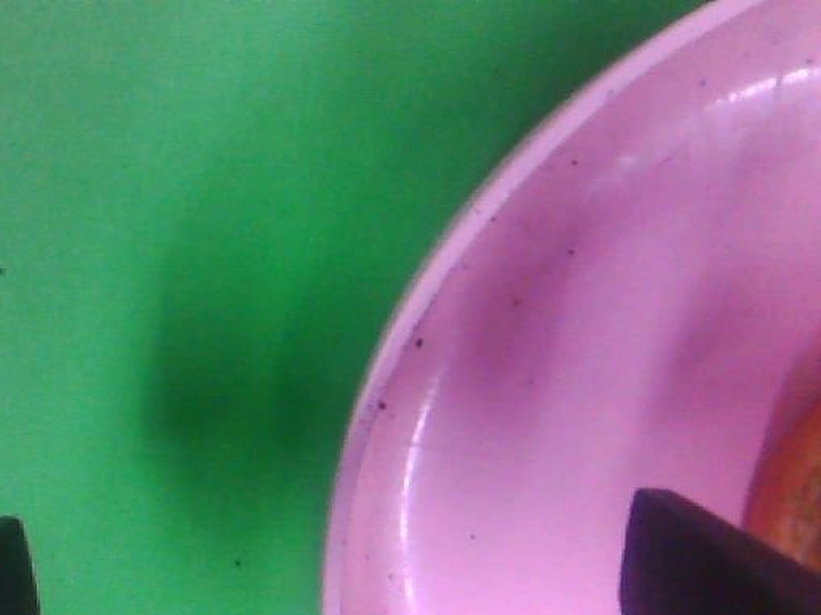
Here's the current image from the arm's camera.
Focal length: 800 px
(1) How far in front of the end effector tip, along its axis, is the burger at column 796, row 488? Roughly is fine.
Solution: 3 cm
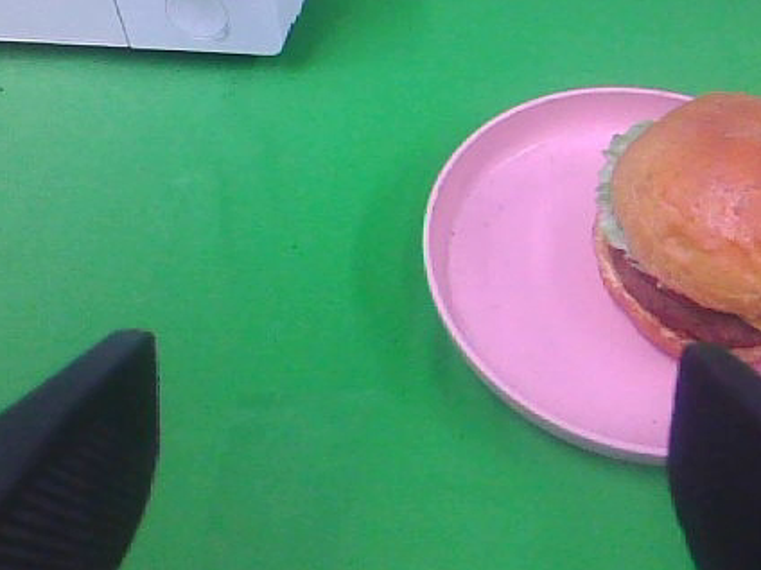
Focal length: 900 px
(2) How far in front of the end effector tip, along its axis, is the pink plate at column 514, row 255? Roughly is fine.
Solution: 30 cm
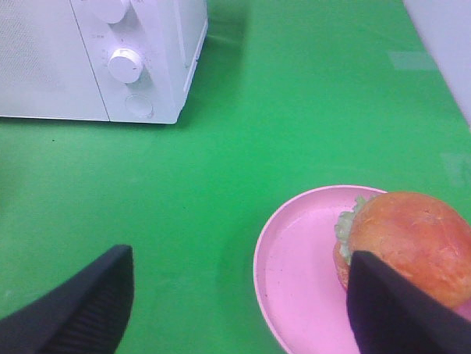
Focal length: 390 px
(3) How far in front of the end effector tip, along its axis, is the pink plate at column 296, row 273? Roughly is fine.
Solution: 22 cm
